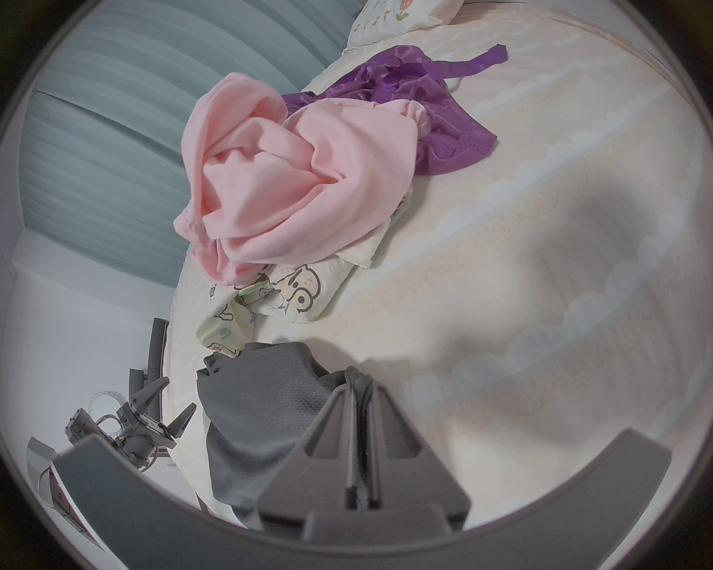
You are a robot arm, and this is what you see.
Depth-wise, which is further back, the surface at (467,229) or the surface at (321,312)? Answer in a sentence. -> Between the surface at (467,229) and the surface at (321,312), the greater distance from the camera belongs to the surface at (321,312).
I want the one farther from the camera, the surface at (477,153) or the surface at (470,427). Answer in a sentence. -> In this photo, of the surface at (477,153) and the surface at (470,427), the more distant one is the surface at (477,153).
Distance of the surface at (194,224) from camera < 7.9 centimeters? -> No
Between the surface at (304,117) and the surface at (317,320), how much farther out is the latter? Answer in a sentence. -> Relative to the camera, the surface at (317,320) is deeper than the surface at (304,117) by 5.4 centimeters.
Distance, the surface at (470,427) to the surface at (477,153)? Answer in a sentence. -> As the crow flies, the surface at (470,427) to the surface at (477,153) is 15.7 centimeters.
